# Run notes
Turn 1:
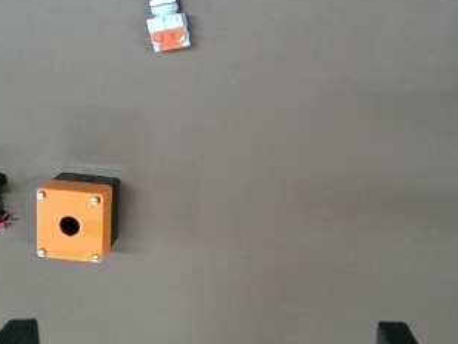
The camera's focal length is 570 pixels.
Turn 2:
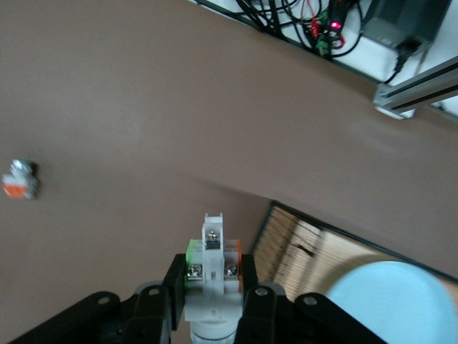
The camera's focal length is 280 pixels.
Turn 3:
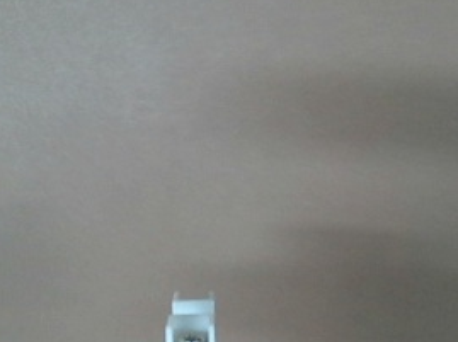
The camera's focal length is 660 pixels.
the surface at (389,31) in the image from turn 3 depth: 28.2 cm
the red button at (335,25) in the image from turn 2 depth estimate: 49.3 cm
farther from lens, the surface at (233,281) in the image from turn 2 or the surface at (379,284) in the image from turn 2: the surface at (379,284) in the image from turn 2
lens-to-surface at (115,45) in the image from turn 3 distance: 29.1 cm
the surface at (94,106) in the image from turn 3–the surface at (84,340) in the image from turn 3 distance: 11.0 cm
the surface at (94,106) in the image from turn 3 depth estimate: 29.5 cm
